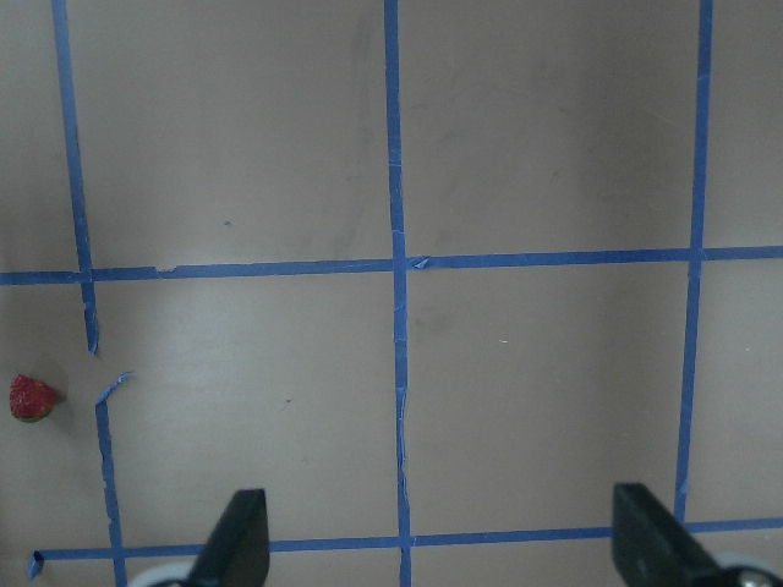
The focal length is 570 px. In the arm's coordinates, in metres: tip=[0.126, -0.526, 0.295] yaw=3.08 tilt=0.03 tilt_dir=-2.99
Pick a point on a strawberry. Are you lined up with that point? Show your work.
Strawberry: pixel (33, 398)
Spot straight below the gripper: (400, 332)
Offset right in the picture ≈ -0.279 m
Offset up in the picture ≈ -0.039 m
Picture right, in the arm's axes = (cos(yaw), sin(yaw)) = (cos(3.08), sin(3.08)) = (-0.998, 0.062)
Picture up, in the arm's axes = (-sin(yaw), cos(yaw)) = (-0.062, -0.998)
Move = offset right · picture right + offset up · picture up = -0.279 · (-0.998, 0.062) + (-0.039) · (-0.062, -0.998) = (0.281, 0.022) m
New position = tip + move = (0.126, -0.526) + (0.281, 0.022) = (0.407, -0.504) m
Distance to move = √(0.281² + 0.022²) = 0.282 m
Lined up (within 0.02 m)? 0.282 ≥ 0.02, so no
